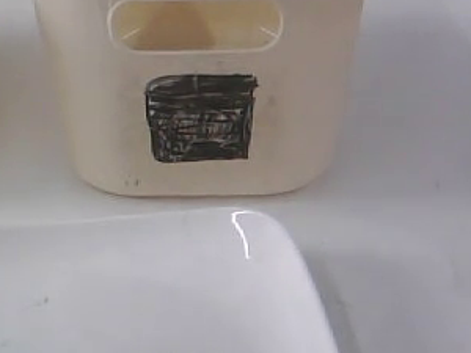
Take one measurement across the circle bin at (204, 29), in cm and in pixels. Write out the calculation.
Physical size: about 15.2 cm
Edge pixels: (43, 29), (357, 29)
Apparent size = 357 - 43 = 314 px
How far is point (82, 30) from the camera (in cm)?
36.4
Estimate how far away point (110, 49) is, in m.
0.367
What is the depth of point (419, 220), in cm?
42.4
